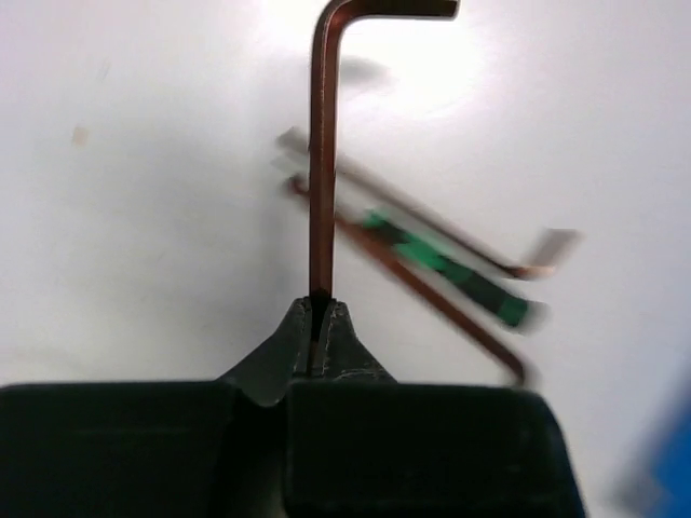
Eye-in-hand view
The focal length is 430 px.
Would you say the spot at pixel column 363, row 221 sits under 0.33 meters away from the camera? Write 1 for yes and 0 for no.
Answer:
1
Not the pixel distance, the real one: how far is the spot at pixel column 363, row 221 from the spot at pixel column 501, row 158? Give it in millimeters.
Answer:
76 millimeters
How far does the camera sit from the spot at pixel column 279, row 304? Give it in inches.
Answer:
8.9 inches
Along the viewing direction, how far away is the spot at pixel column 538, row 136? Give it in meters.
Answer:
0.208 meters
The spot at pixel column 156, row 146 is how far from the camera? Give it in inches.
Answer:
7.8 inches
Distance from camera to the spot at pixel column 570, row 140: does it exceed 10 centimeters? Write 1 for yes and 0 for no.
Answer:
1
